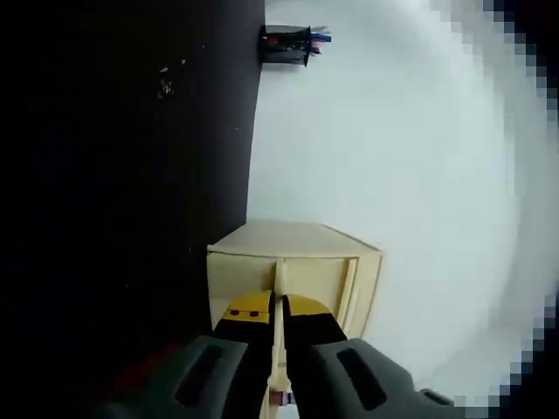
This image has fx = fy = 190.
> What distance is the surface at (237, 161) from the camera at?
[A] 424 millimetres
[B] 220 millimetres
[B]
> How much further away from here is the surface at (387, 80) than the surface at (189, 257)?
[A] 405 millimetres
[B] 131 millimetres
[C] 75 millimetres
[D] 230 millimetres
[D]
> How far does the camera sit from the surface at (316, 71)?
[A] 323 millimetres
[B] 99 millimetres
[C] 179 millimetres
[A]
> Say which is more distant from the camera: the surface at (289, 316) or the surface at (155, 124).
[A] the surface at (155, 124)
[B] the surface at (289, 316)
[B]
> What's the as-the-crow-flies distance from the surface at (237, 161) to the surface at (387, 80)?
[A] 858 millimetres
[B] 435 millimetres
[B]
